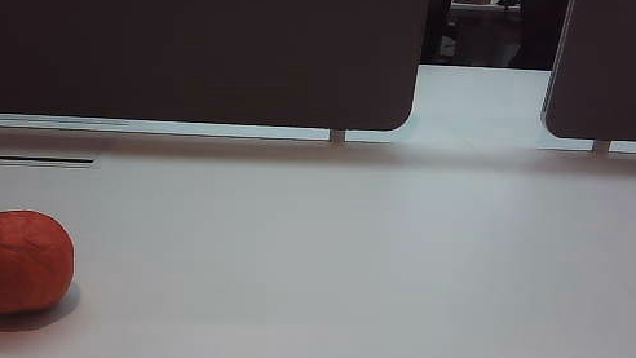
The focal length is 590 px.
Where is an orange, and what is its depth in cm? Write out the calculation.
Location: (16, 261)
Opposite edges: (15, 211), (15, 312)
Size in pixels = 312 - 211 = 101 px
True size ≈ 6.9 cm
Depth = focal length · true size / size in pixels = 590 · 6.9 / 101 = 40.3 cm
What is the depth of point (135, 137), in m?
0.829
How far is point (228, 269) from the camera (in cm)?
50.4
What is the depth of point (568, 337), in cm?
44.1
